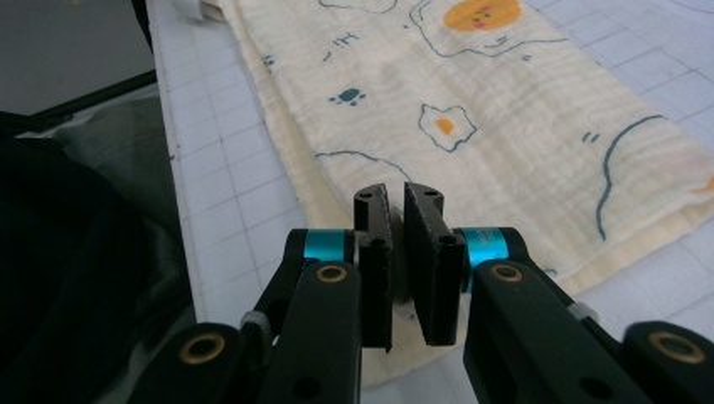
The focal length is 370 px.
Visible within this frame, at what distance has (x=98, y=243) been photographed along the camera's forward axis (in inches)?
9.11

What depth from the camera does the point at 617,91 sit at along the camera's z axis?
165 millimetres

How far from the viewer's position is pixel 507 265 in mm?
72

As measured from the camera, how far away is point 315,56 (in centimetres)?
21.2

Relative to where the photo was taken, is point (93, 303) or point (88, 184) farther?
point (88, 184)

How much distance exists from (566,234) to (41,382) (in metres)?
0.25

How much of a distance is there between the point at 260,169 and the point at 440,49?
11.6 centimetres

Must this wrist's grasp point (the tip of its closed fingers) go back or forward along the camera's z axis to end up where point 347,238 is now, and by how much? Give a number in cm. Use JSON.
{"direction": "back", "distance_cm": 2.6}

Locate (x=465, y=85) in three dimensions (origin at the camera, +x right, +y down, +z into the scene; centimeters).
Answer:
(5.4, -5.8, 18.2)

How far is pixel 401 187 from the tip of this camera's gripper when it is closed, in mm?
42

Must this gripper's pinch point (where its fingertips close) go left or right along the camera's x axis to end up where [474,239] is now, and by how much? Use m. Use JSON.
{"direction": "right", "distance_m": 0.018}

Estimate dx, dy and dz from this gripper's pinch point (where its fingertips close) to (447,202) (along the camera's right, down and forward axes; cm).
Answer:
(2.7, -0.6, 3.5)

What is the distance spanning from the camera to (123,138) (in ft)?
0.99

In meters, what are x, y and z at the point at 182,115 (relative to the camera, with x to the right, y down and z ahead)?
(-0.097, -0.048, 0.204)

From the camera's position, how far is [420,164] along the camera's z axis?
6.29 inches

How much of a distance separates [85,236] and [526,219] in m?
0.26

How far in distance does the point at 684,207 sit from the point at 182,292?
26.9 cm

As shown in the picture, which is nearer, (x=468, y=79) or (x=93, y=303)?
(x=468, y=79)

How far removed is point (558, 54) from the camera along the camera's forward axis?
18.3 centimetres

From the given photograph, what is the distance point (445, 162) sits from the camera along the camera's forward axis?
15.8cm

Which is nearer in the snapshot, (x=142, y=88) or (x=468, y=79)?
(x=468, y=79)

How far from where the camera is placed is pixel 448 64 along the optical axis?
0.19 metres

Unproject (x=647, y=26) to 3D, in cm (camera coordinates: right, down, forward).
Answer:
(14.8, -8.9, 18.4)

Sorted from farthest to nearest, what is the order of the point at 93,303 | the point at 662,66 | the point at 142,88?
the point at 142,88 > the point at 93,303 > the point at 662,66

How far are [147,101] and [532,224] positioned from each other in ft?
1.08

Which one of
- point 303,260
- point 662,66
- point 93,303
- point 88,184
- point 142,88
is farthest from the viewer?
point 142,88

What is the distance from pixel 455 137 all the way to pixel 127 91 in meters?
1.42
